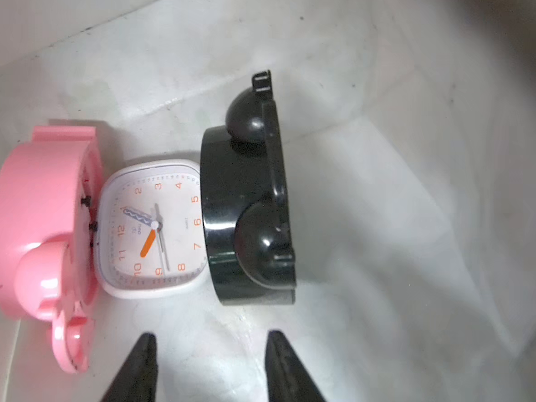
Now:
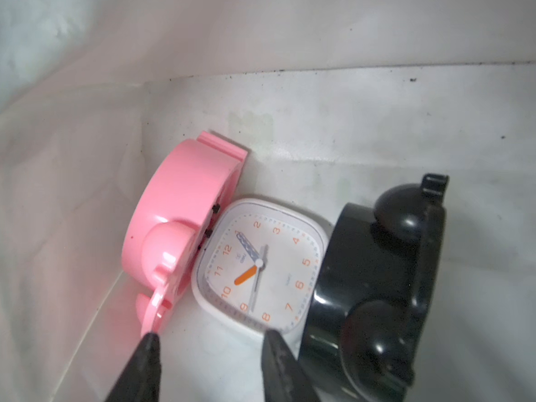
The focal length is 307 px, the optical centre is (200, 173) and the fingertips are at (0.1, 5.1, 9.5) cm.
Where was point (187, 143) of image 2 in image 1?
[20, 149]
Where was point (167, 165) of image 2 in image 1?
[4, 186]
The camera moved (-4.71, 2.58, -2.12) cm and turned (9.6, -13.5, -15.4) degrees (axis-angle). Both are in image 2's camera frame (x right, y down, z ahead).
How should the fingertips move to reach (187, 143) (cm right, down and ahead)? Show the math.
Match in image 1: (20, 149)
Lens distortion: small
Corrected for the turn = (20, 149) rotated by (-9.6, 13.5, 15.4) degrees = (112, 167)
Disparity in x = 112 - 187 = -75 px
Pixels from centre = 112 - 200 = -88 px
Depth = (focal length * move right - pixels from centre * move ahead) / disparity = (307 * (-4.71) - (-88) * (-2.12)) / (-75) = (-1445.97 - 186.56) / (-75) = -1632.53 / (-75) = 21.8 cm
Right of the camera = (x - centre x) * depth / focal length = (187 - 200) * 21.8 / 307 = -0.9 cm
Down from the camera = (y - centre y) * depth / focal length = (143 - 173) * 21.8 / 307 = -2.1 cm
From the fingertips = (right, down, depth) - fingertips = (-0.9, -2.1, 21.8) - (0.1, 5.1, 9.5) = (-1.0, -7.2, 12.3) cm
Would the fingertips close on that exact spot? no
